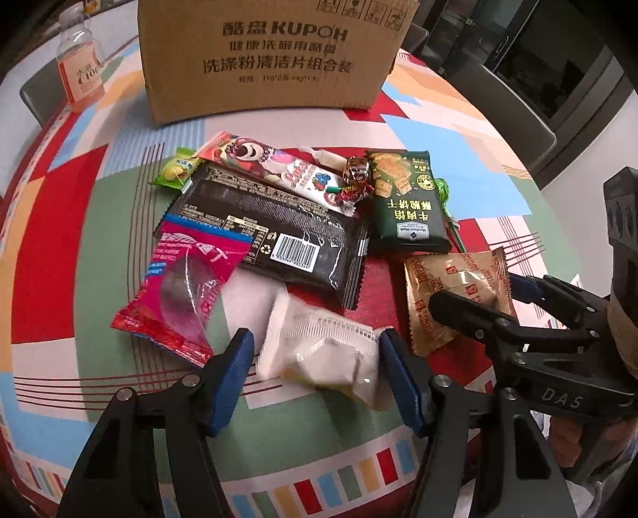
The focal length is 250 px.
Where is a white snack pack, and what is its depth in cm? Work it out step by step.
Location: (315, 346)
Edges: (266, 332), (378, 360)
Apparent span = √((378 - 266)² + (360 - 332)²) = 115 px
Physical span ≈ 5.4 cm
Distance = focal length × physical span / apparent span = 250 × 5.4 / 115 = 11.7 cm
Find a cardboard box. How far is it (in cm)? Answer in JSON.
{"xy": [329, 60], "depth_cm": 15.9}
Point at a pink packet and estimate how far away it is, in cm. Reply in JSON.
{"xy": [195, 258], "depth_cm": 10.8}
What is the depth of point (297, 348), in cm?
10.7
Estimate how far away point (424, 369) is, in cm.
8.1
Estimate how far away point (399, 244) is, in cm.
14.1
